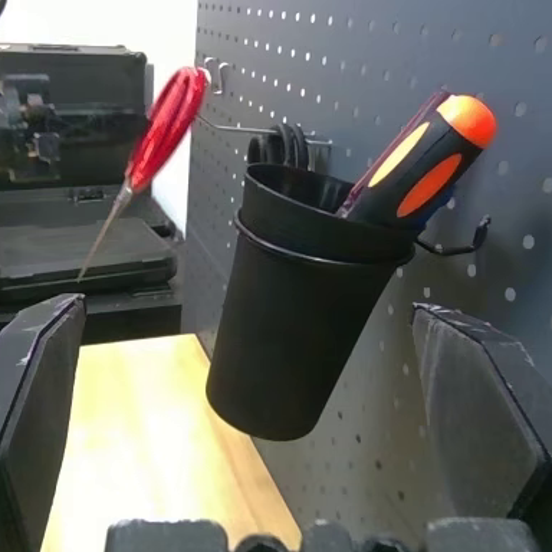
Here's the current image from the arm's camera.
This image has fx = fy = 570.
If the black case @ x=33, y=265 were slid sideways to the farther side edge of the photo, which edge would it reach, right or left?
right
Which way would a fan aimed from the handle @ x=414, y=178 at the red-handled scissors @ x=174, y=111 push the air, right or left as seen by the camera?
left
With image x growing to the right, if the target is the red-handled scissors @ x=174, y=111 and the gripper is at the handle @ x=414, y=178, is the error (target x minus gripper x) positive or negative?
negative
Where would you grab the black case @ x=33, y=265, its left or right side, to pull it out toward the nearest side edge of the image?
left
